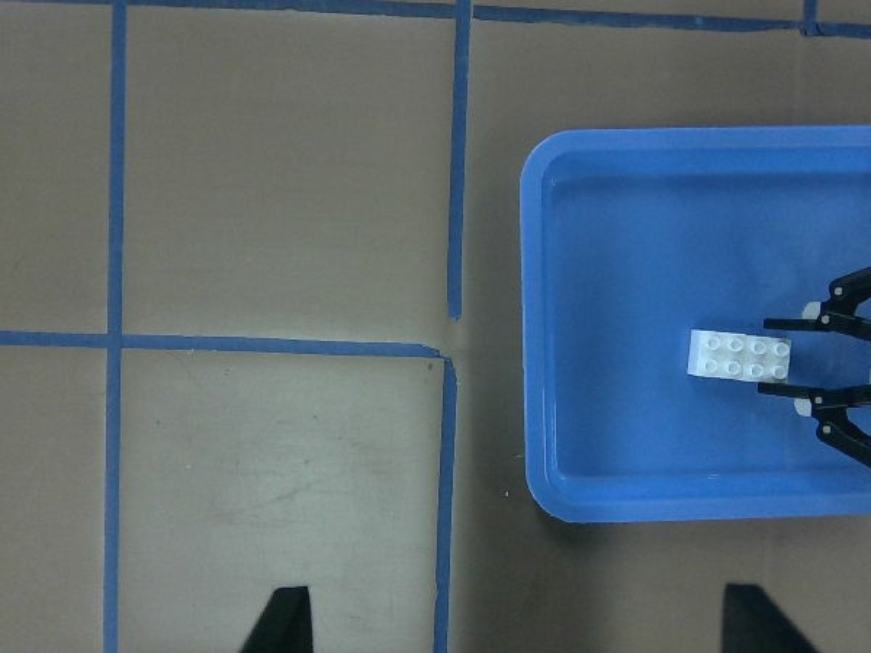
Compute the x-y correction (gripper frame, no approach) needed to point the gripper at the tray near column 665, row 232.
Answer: Right by 5.0 in and up by 4.1 in.
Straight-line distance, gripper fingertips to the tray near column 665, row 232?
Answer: ~14.8 in.
